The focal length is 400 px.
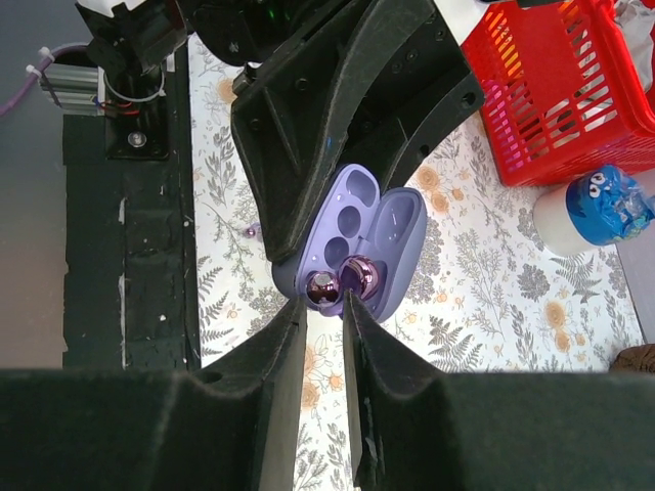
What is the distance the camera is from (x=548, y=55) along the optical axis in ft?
1.730

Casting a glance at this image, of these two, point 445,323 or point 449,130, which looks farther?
point 445,323

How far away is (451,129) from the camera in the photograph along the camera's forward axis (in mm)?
200

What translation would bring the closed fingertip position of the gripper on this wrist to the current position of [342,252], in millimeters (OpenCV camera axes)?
(7, -18, 18)

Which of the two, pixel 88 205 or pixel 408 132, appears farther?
pixel 88 205

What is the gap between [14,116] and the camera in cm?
44.3

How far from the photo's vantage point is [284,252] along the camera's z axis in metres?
0.156

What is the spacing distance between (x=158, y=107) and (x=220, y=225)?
0.545 ft

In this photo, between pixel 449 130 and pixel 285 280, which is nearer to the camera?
pixel 285 280

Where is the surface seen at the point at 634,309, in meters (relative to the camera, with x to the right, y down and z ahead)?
(0.522, 0.101, 0.678)

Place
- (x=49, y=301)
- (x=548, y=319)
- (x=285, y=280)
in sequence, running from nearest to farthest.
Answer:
1. (x=285, y=280)
2. (x=49, y=301)
3. (x=548, y=319)

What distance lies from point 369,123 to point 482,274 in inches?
17.55

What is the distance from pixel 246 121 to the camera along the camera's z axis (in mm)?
190

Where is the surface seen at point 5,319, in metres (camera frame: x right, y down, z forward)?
(-0.318, 0.069, 0.393)

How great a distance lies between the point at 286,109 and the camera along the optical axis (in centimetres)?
18.2

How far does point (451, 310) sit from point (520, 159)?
25.4 centimetres

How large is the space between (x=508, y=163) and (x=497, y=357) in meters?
0.297

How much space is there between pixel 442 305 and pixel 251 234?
0.908ft

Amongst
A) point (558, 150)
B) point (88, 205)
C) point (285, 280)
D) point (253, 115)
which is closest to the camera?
point (285, 280)

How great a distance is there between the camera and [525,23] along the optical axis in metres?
0.560

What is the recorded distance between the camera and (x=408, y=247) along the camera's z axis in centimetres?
16.1

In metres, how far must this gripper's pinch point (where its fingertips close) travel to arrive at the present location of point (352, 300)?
0.019

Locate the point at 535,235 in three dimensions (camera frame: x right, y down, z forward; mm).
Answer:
(335, -23, 645)

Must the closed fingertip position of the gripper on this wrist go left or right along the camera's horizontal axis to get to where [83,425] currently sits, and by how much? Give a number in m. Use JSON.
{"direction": "left", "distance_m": 0.018}

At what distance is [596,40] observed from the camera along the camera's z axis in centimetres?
45.2

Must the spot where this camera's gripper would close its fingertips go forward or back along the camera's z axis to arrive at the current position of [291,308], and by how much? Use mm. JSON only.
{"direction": "back", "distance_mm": 26}

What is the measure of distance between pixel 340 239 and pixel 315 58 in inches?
3.13
